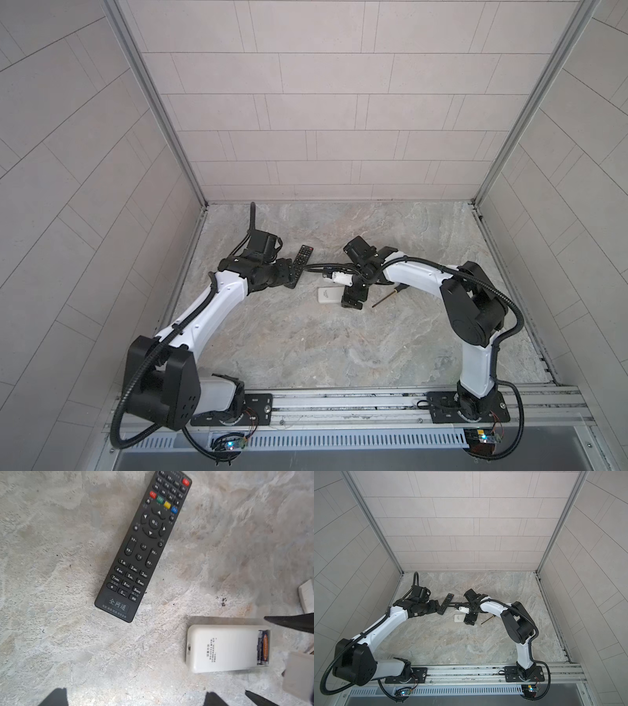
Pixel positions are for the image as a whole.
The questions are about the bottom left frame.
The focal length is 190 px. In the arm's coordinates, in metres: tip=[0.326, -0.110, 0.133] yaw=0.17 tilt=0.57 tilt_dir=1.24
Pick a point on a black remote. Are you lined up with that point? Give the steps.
Black remote: at (144, 539)
Where the gripper would land: (100, 640)
Offset right in the image ≈ 0.043 m
Offset up in the image ≈ 0.104 m
Image right, in the arm's axes = (cos(yaw), sin(yaw)) = (cos(0.17), sin(0.17)) = (0.986, 0.169)
Image up, in the arm's axes = (-sin(yaw), cos(yaw)) = (-0.169, 0.986)
Move = offset right × image right + offset up × image up = 0.043 × (0.986, 0.169) + 0.104 × (-0.169, 0.986) = (0.025, 0.110) m
New position = tip + move = (0.326, -0.110) + (0.025, 0.110) = (0.351, 0.000) m
Length of the move = √(0.025² + 0.110²) = 0.113 m
Lined up (within 0.02 m)? 0.113 ≥ 0.02, so no
